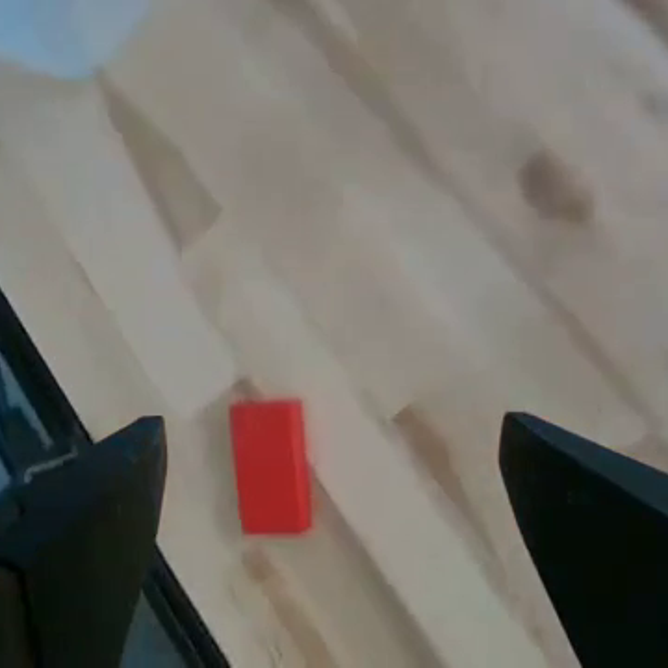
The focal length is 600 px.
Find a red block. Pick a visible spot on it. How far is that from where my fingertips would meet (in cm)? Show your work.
Where the fingertips would meet: pixel (341, 436), depth: about 10.9 cm
Red block: pixel (271, 466), depth: about 27.6 cm
Ahead = object depth - fingertip depth = 27.6 - 10.9 = 16.7 cm
Right of the fingertips: about -1.5 cm
Down from the fingertips: about 4.2 cm
Distance = sqrt(ahead^2 + right^2 + down^2) = sqrt(16.7^2 + (-1.5)^2 + 4.2^2) = 17.3 cm
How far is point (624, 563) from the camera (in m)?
0.073
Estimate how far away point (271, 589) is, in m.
0.291
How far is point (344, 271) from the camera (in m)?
0.278
